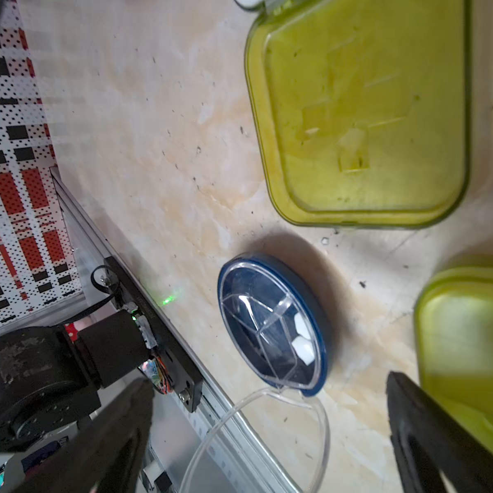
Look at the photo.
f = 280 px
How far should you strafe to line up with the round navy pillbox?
Estimate: 0.3 centimeters right.
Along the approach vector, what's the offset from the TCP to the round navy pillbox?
4.3 centimeters along the approach axis.
